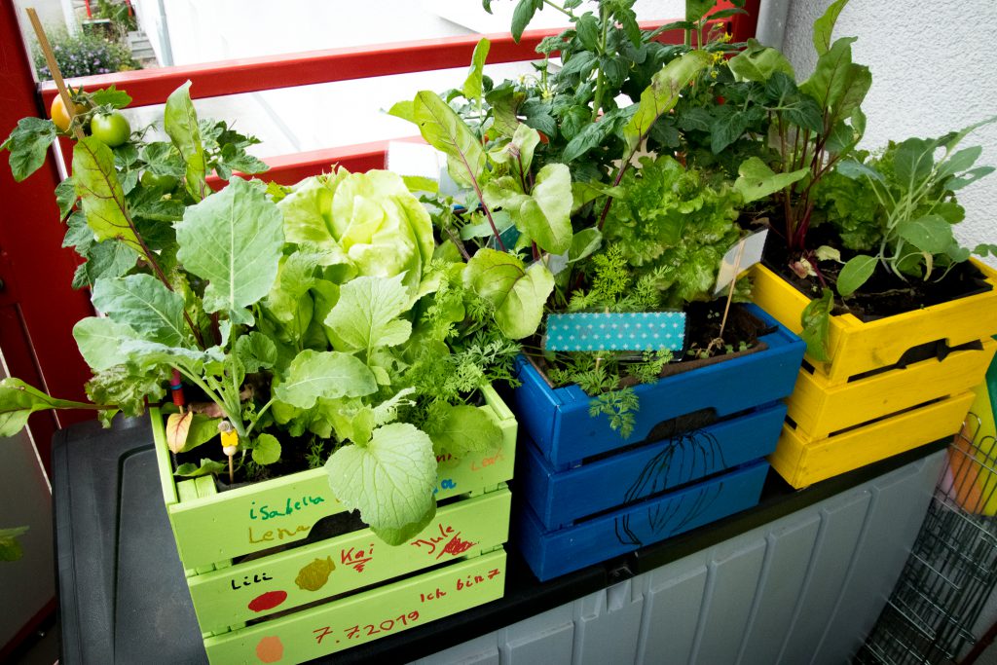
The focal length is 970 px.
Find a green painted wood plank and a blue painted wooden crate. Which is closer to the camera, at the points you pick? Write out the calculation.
Green painted wood plank: pixel (308, 501), depth ≈ 89.4 cm
Blue painted wooden crate: pixel (657, 399), depth ≈ 101.3 cm
Compare the depths: 89.4 < 101.3
Closer: green painted wood plank
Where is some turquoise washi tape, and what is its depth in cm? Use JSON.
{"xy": [615, 331], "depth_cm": 100.7}
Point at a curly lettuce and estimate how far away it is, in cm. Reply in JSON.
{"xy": [673, 227], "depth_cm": 103.4}
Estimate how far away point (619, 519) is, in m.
1.087
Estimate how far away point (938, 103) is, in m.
1.470
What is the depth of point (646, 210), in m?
1.027
